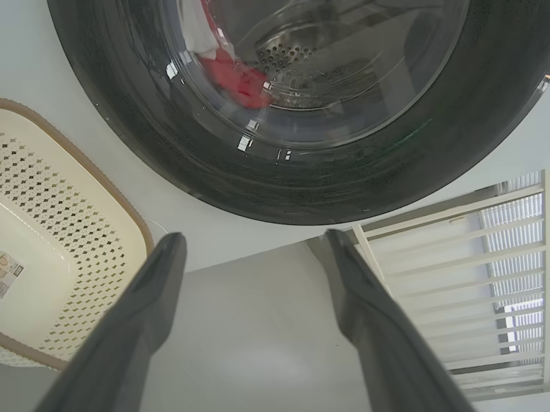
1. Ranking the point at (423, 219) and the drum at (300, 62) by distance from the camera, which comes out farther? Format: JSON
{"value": "point at (423, 219)"}
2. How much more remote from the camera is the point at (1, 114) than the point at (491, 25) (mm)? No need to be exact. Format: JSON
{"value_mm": 51}
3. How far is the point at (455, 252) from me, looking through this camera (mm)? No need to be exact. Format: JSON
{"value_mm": 1432}
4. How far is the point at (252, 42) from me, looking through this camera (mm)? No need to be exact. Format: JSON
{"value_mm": 391}
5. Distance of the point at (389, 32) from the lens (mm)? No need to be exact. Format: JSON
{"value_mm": 344}
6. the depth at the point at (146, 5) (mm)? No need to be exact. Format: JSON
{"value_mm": 321}
